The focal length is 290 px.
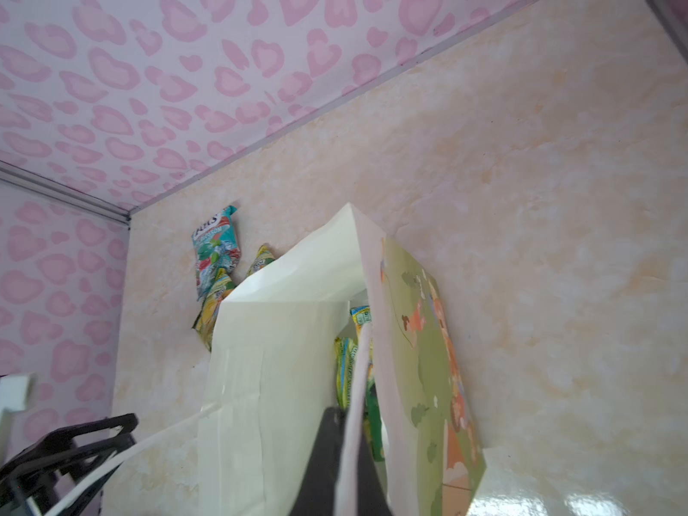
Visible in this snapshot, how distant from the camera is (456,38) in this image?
1.671ft

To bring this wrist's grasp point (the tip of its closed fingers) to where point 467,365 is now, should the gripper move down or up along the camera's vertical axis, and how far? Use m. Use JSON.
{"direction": "down", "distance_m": 0.081}

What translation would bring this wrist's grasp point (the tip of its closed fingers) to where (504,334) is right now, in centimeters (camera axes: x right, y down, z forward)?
(20.7, 4.0, 27.8)

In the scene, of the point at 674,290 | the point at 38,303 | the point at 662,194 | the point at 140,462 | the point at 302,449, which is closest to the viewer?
the point at 302,449

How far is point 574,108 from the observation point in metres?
0.40

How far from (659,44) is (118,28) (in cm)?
75.6

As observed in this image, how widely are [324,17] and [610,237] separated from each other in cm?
50.2

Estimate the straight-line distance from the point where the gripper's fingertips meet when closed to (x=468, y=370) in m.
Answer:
0.34

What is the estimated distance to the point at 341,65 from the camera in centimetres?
54.3

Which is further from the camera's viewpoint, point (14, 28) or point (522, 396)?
point (14, 28)

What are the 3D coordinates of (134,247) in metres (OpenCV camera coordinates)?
(-0.563, -0.025, 0.762)

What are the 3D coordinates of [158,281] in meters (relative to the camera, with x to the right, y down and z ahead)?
(-0.450, 0.054, 0.687)

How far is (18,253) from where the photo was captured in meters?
0.63

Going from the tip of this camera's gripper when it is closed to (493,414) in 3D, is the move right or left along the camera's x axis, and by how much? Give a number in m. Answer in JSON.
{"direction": "right", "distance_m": 0.186}

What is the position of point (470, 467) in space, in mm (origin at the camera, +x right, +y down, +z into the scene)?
(122, 190, 281)

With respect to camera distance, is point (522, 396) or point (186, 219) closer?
point (522, 396)

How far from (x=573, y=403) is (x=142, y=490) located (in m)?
0.74

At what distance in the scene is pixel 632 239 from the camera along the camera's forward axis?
13.42 inches

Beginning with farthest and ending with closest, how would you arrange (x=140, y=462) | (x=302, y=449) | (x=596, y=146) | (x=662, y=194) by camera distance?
(x=140, y=462) > (x=596, y=146) > (x=662, y=194) > (x=302, y=449)

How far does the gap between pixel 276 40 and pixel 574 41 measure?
1.486 feet

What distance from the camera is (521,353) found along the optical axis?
0.36 metres

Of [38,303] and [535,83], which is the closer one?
[535,83]

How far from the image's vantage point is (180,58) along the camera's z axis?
48.8 cm

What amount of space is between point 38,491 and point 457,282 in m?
0.47

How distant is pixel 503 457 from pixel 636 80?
0.47 m

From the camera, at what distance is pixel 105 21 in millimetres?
426

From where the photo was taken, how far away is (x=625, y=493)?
29.7cm
